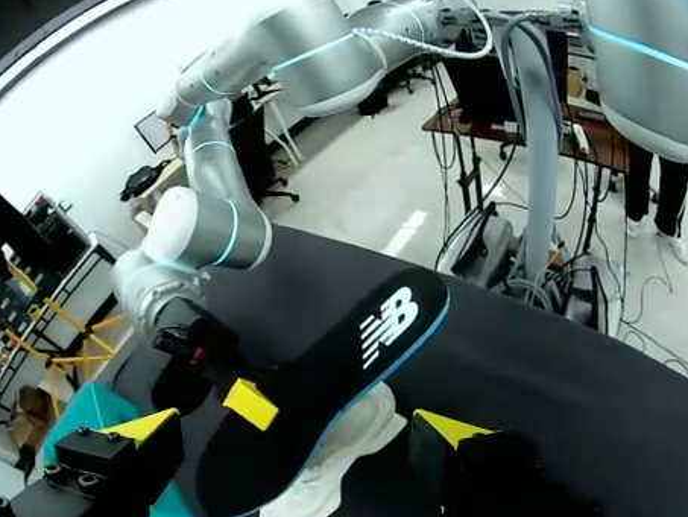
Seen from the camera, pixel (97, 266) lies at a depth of 2.5 m.
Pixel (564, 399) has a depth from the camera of 0.4 m.
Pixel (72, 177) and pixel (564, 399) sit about 3.3 m from each other.
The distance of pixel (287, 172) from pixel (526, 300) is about 2.6 m.
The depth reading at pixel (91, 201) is 2.2 m.
